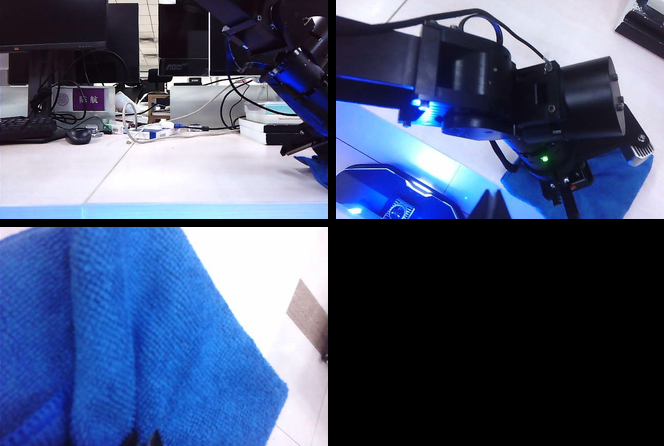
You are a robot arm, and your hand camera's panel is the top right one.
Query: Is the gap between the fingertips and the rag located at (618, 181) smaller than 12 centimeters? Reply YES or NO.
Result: NO
